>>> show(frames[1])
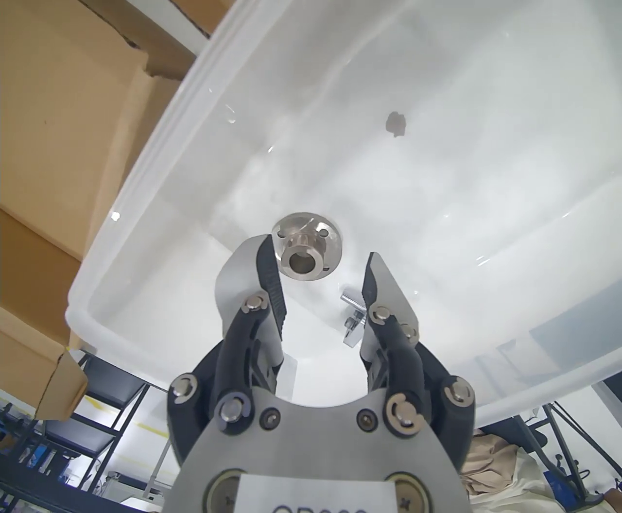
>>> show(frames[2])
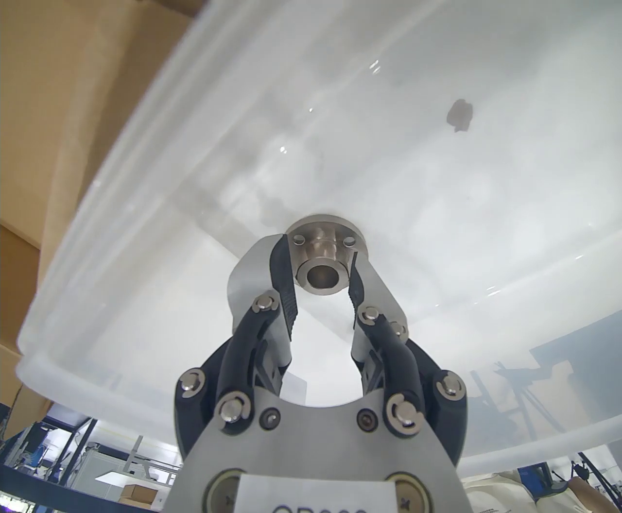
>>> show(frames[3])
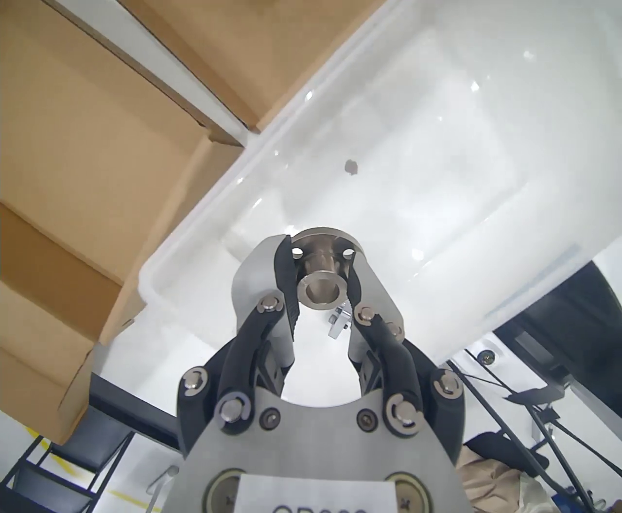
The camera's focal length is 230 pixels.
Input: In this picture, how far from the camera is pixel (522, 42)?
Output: 6.6 inches
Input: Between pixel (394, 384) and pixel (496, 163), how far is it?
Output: 9.5 inches
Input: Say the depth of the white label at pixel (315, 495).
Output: 1.7 inches
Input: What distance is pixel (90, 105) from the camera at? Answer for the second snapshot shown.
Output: 4.0 inches
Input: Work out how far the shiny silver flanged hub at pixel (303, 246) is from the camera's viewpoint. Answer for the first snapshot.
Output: 6.2 inches
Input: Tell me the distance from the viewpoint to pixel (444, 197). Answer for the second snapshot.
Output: 4.9 inches
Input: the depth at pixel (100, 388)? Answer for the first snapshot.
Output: 61.0 inches
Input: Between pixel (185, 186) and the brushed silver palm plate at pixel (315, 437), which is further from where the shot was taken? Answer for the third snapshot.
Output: Pixel (185, 186)
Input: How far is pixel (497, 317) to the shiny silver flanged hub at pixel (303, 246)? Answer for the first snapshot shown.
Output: 7.6 inches
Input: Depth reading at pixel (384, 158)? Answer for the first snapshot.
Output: 5.6 inches
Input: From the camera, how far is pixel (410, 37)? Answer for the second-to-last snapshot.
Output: 3.3 inches
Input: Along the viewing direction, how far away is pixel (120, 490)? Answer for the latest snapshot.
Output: 68.0 inches
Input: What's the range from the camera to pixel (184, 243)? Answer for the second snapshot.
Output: 6.0 inches
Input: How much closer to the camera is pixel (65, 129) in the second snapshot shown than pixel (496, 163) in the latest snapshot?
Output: 3.9 inches
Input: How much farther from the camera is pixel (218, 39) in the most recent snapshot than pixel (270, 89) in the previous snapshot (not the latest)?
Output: 2.7 inches
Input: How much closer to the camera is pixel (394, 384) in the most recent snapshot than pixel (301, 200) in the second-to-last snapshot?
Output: 2.5 inches
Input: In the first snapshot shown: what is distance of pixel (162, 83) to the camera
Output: 4.8 inches
